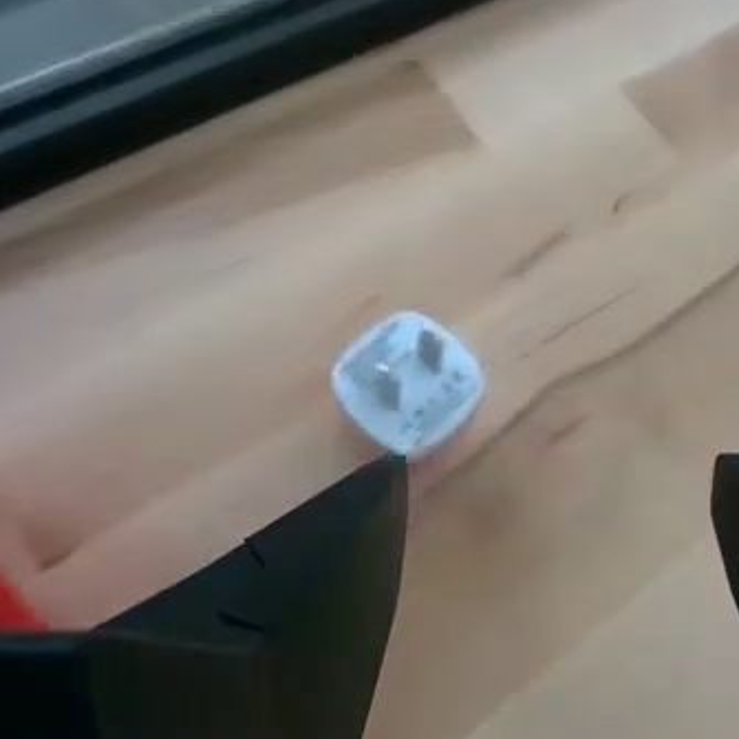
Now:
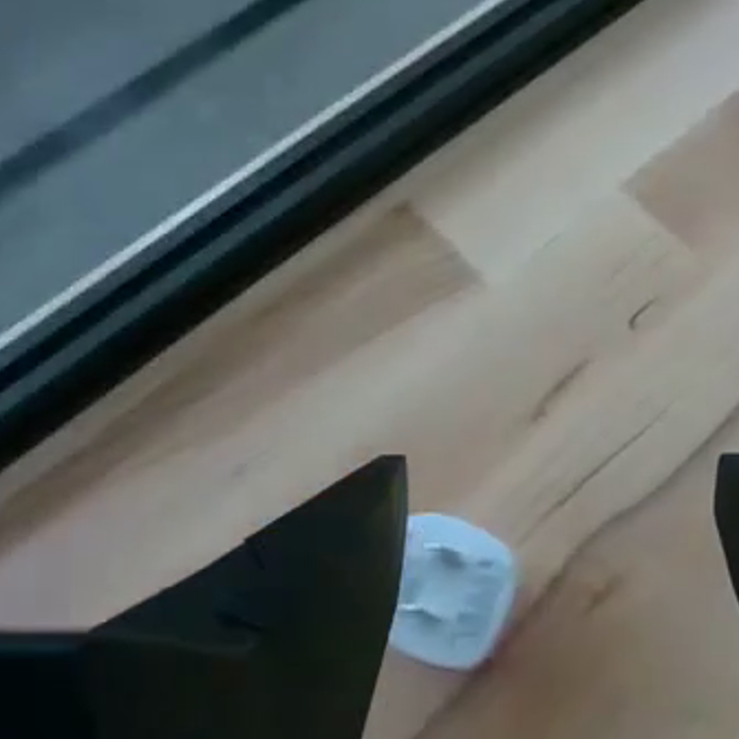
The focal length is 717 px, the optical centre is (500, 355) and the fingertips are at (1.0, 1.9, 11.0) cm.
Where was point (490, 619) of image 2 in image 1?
[444, 423]
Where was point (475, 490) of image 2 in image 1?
[456, 323]
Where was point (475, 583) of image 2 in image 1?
[443, 389]
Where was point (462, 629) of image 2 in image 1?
[414, 422]
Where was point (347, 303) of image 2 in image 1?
[346, 138]
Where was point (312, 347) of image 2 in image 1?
[306, 172]
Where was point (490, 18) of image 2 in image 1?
out of view
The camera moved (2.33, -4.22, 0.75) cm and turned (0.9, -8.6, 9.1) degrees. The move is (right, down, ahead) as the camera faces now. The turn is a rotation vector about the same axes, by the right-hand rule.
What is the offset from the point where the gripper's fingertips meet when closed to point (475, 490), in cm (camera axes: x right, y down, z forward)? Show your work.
Match in image 1: (456, 323)
Lens distortion: small
Without the rotation = (456, 323) rotated by (-0.9, 8.6, -9.1) degrees = (560, 333)
Disparity in y = 333 - 490 = -157 px
Pixels from centre = 333 - 355 = -22 px
Depth = (focal length × move down - pixels from centre × move ahead) / disparity = (717 × (-4.22) - (-22) × 0.75) / (-157) = (-3025.74 - (-16.5)) / (-157) = -3009.24 / (-157) = 19.2 cm
Right of the camera = (x - centre x) × depth / focal length = (475 - 500) × 19.2 / 717 = -0.7 cm
Down from the camera = (y - centre y) × depth / focal length = (490 - 355) × 19.2 / 717 = 3.6 cm
Offset = (right, down, depth) - fingertips = (-0.7, 3.6, 19.2) - (1.0, 1.9, 11.0) = (-1.7, 1.7, 8.2) cm
Between the fingers? no
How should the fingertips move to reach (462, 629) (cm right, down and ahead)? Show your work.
Match in image 1: (414, 422)
Lens distortion: small
Without the rotation = (414, 422) rotated by (-0.9, 8.6, -9.1) degrees = (534, 437)
Disparity in y = 437 - 629 = -192 px
Pixels from centre = 437 - 355 = 82 px
Depth = (focal length × move down - pixels from centre × move ahead) / disparity = (717 × (-4.22) - 82 × 0.75) / (-192) = (-3025.74 - 61.5) / (-192) = -3087.24 / (-192) = 16.1 cm
Right of the camera = (x - centre x) × depth / focal length = (462 - 500) × 16.1 / 717 = -0.9 cm
Down from the camera = (y - centre y) × depth / focal length = (629 - 355) × 16.1 / 717 = 6.2 cm
Offset = (right, down, depth) - fingertips = (-0.9, 6.2, 16.1) - (1.0, 1.9, 11.0) = (-1.9, 4.3, 5.1) cm
Between the fingers? no
